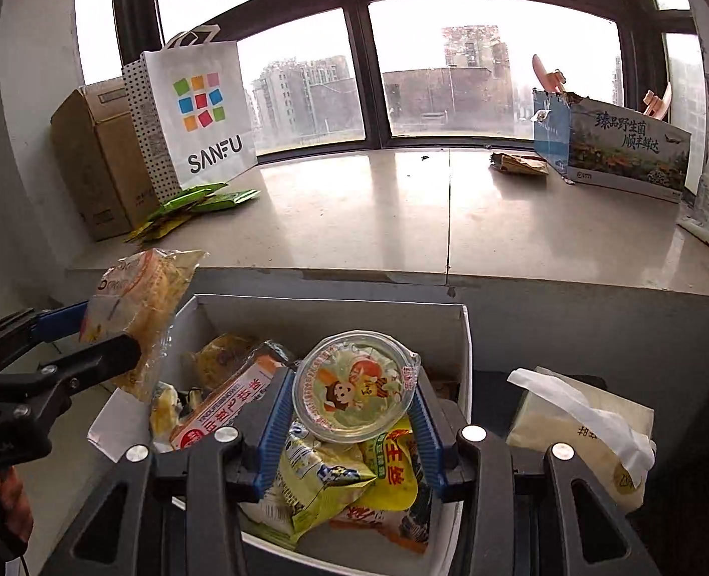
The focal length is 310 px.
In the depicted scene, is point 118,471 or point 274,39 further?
point 274,39

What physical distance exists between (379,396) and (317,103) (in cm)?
82.6

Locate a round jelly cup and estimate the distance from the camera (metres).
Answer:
[355, 386], 0.114 metres

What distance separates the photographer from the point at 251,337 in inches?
12.84

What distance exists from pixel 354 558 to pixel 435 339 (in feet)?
0.672

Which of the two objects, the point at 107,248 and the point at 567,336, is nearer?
the point at 567,336

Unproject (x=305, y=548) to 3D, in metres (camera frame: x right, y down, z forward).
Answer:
(-0.040, 0.219, 0.188)

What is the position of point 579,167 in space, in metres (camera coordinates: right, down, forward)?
(0.390, -0.210, 0.398)

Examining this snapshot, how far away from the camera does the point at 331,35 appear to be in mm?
592

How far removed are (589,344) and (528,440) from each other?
15.3 cm

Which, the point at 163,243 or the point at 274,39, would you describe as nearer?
the point at 163,243

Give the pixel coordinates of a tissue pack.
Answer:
(583, 426)

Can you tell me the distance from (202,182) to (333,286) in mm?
550

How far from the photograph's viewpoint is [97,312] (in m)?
0.131

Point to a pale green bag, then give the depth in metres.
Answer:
[318,482], 0.171 metres

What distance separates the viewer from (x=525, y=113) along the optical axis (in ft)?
1.925

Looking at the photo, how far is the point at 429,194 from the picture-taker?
1.380 feet

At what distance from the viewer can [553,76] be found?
0.435m

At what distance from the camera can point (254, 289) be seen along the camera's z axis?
0.341m

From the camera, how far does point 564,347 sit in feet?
0.864
